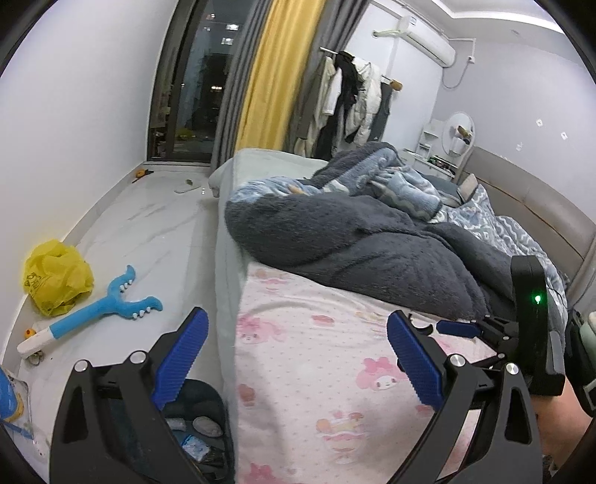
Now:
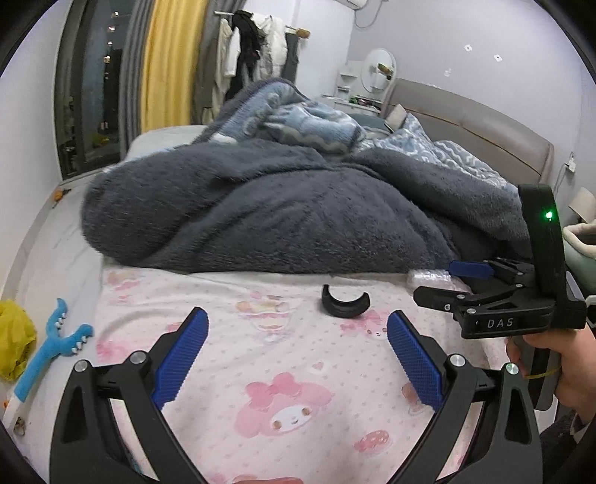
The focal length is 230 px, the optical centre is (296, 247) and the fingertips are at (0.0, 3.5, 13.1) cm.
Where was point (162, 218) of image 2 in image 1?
[321, 244]
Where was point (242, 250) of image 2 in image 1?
[366, 280]
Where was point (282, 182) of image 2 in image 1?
[393, 240]
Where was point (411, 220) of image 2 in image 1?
[466, 284]
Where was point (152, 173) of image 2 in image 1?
[319, 211]
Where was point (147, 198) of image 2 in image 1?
[314, 228]
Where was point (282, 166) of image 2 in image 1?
[392, 228]
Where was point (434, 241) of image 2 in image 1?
[478, 302]
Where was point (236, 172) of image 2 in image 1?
[368, 226]
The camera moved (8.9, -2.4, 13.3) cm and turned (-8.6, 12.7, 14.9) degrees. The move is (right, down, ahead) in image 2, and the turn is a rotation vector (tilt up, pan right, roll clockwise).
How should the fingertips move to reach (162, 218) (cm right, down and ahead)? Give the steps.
Same point in image 1: (321, 244)
Lens distortion: too large to triangulate
Estimated depth ~ 20.3 cm
Right of the camera ~ -13.6 cm
Down from the camera ~ -2.9 cm
From the fingertips = (right, down, depth) - fingertips = (-13.6, -2.9, 20.3) - (0.0, 3.5, 13.1) = (-13.6, -6.4, 7.2) cm
Between the fingers? no
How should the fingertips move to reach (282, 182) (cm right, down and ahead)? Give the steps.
Same point in image 1: (393, 240)
Lens distortion: too large to triangulate
Estimated depth ~ 28.4 cm
Right of the camera ~ -1.8 cm
Down from the camera ~ -8.2 cm
From the fingertips = (right, down, depth) - fingertips = (-1.8, -8.2, 28.4) - (0.0, 3.5, 13.1) = (-1.8, -11.7, 15.3) cm
Between the fingers? no
